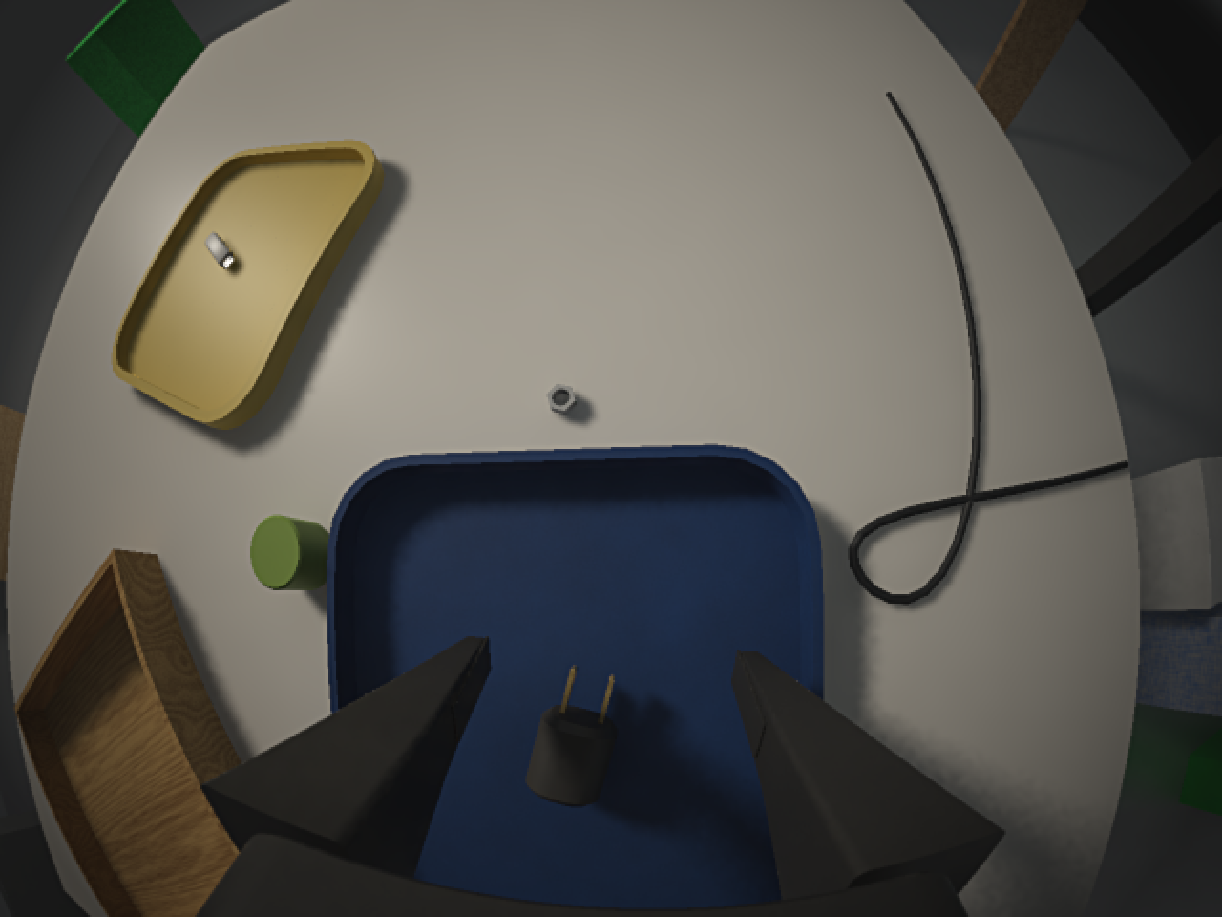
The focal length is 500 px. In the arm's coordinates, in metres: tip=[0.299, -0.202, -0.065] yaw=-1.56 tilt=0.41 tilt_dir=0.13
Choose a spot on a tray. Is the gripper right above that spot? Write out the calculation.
Tray: pixel (604, 602)
Spot straight below the gripper: (617, 647)
Gap right in the image ≈ -0.006 m
Gap up in the image ≈ 0.016 m
Image right, in the arm's axes = (cos(yaw), sin(yaw)) = (cos(-1.56), sin(-1.56)) = (0.011, -1.000)
Image up, in the arm's axes = (-sin(yaw), cos(yaw)) = (1.000, 0.011)
Move = gap right * image right + gap up * image up = -0.006 * (0.011, -1.000) + 0.016 * (1.000, 0.011) = (0.016, 0.006) m
Goal = tip + move = (0.299, -0.202) + (0.016, 0.006) = (0.315, -0.196) m
Length of the move = sqrt(0.016^2 + 0.006^2) = 0.017 m
Lined up (within 0.02 m)? 0.017 < 0.02, so yes
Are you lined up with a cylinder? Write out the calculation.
Cylinder: pixel (289, 553)
Spot straight below the gripper: (617, 647)
Gap right in the image ≈ -0.122 m
Gap up in the image ≈ 0.021 m
Image right, in the arm's axes = (cos(yaw), sin(yaw)) = (cos(-1.56), sin(-1.56)) = (0.011, -1.000)
Image up, in the arm's axes = (-sin(yaw), cos(yaw)) = (1.000, 0.011)
Move = gap right * image right + gap up * image up = -0.122 * (0.011, -1.000) + 0.021 * (1.000, 0.011) = (0.020, 0.122) m
Goal = tip + move = (0.299, -0.202) + (0.020, 0.122) = (0.319, -0.080) m
Length of the move = sqrt(0.020^2 + 0.122^2) = 0.124 m
Lined up (within 0.02 m)? 0.124 >= 0.02, so no
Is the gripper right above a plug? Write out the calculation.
Plug: pixel (220, 251)
Spot straight below the gripper: (617, 647)
Gap right in the image ≈ -0.244 m
Gap up in the image ≈ 0.183 m
Image right, in the arm's axes = (cos(yaw), sin(yaw)) = (cos(-1.56), sin(-1.56)) = (0.011, -1.000)
Image up, in the arm's axes = (-sin(yaw), cos(yaw)) = (1.000, 0.011)
Move = gap right * image right + gap up * image up = -0.244 * (0.011, -1.000) + 0.183 * (1.000, 0.011) = (0.180, 0.246) m
Goal = tip + move = (0.299, -0.202) + (0.180, 0.246) = (0.479, 0.044) m
Length of the move = sqrt(0.180^2 + 0.246^2) = 0.305 m
Lined up (within 0.02 m)? 0.305 >= 0.02, so no
